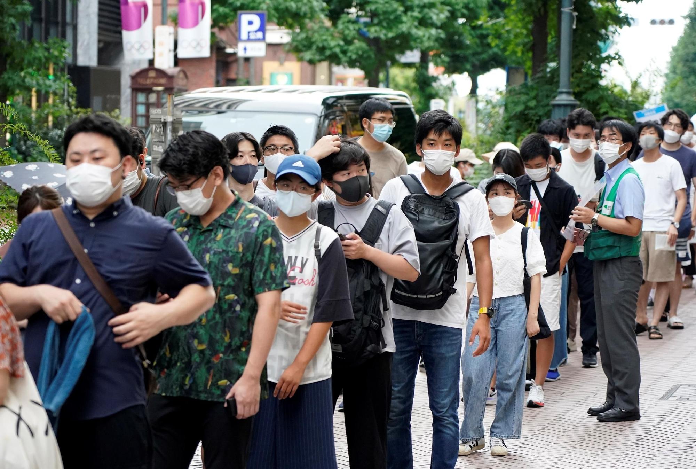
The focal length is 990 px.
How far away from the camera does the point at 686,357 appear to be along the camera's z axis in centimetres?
963

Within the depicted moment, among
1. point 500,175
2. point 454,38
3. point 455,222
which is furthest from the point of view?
point 454,38

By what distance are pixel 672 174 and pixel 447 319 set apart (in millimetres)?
6180

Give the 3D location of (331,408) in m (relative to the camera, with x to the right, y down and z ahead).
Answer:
(-0.07, 0.77, 4.38)

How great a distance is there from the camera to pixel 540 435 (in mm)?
7004

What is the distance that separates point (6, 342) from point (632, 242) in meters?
5.21

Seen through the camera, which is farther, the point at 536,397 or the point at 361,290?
the point at 536,397

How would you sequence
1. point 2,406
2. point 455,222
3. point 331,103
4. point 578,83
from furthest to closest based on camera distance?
point 578,83
point 331,103
point 455,222
point 2,406

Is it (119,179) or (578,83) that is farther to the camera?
(578,83)

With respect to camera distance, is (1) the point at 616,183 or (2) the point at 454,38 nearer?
(1) the point at 616,183

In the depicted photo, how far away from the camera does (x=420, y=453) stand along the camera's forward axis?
6.49 metres

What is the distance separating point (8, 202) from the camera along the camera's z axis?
662cm

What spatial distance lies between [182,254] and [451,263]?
2.12 m

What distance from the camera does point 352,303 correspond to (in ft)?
15.0

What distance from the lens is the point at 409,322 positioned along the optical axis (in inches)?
207

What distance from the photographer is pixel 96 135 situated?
3.25 m

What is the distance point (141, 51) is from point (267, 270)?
19.0 meters

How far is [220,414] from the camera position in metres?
3.68

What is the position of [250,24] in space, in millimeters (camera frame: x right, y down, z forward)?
(-2677, -5734, 27188)

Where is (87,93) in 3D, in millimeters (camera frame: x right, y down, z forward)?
(-7872, -4265, 30109)

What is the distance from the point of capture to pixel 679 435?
6902 millimetres

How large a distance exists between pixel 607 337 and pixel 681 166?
4420mm

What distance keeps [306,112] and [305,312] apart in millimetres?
6555
